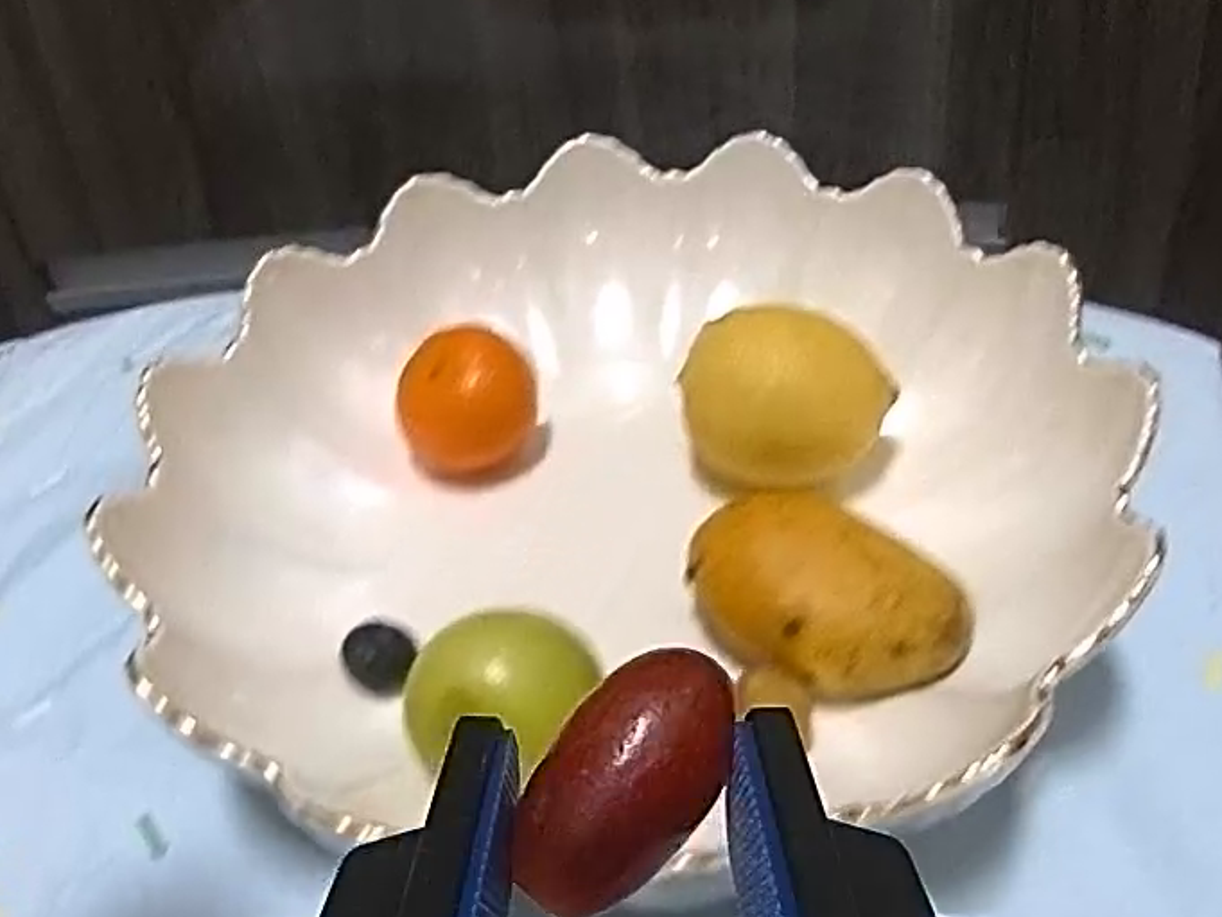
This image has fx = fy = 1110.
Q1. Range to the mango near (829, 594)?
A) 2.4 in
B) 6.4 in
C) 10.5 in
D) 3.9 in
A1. C)

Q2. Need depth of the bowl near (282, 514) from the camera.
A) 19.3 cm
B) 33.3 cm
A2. B)

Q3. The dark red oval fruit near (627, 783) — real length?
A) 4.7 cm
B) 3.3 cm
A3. B)

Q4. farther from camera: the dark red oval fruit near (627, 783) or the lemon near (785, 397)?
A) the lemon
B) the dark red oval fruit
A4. A)

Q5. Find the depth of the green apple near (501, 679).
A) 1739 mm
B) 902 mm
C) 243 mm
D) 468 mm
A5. C)

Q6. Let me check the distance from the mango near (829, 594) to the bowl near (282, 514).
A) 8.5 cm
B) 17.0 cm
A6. B)

